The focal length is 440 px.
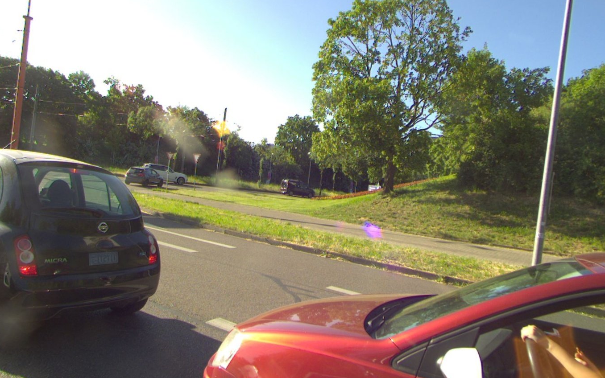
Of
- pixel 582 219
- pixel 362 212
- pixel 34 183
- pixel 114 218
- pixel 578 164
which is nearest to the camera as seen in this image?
pixel 34 183

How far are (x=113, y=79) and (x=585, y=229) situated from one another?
73.7 meters

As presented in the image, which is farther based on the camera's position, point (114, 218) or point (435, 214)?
point (435, 214)

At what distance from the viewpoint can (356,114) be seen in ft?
64.8

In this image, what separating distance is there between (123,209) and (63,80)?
77.4 metres

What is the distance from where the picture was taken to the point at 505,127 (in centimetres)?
2037

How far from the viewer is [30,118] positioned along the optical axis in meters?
60.8

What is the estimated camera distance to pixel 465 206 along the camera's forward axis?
20286 mm

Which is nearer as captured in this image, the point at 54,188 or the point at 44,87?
the point at 54,188

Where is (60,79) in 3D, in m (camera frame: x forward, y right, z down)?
(69.65, -39.52, -17.21)

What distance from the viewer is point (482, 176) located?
2159 cm

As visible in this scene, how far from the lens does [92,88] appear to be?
71438 millimetres

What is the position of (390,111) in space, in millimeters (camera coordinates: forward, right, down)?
(24463, 4794, -4081)

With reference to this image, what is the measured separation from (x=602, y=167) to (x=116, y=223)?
19681 millimetres

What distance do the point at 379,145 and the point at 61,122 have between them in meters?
55.4

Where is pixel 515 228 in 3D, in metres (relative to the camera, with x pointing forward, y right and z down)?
(17.33, 8.14, 1.44)

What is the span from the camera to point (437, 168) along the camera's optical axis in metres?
51.7

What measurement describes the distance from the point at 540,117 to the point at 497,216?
835 centimetres

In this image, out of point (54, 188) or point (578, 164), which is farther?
point (578, 164)

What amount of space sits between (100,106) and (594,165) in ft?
232

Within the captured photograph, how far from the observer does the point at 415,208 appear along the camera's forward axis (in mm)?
21290

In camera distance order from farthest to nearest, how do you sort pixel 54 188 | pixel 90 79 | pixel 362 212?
pixel 90 79, pixel 362 212, pixel 54 188

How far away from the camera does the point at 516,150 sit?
19948mm
